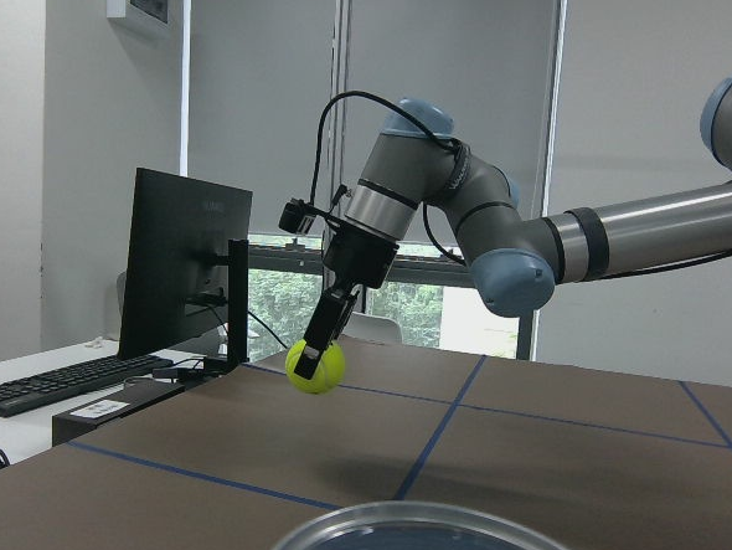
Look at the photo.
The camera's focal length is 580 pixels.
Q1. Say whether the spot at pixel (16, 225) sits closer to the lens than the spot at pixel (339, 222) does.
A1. no

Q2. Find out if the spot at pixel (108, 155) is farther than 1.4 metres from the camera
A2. yes

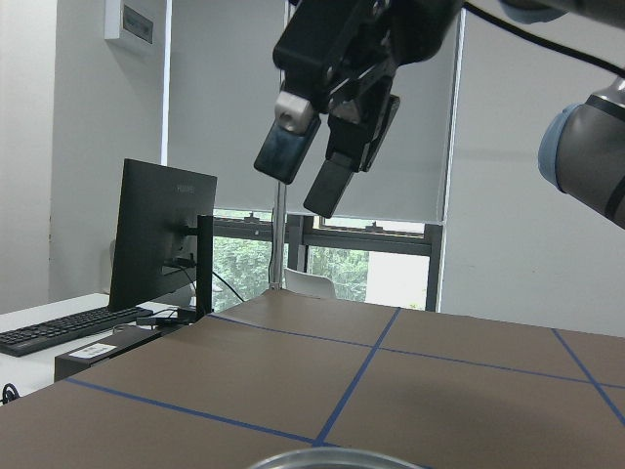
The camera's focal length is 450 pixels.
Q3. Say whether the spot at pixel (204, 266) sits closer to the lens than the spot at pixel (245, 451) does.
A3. no

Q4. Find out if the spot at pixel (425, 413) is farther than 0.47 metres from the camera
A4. yes

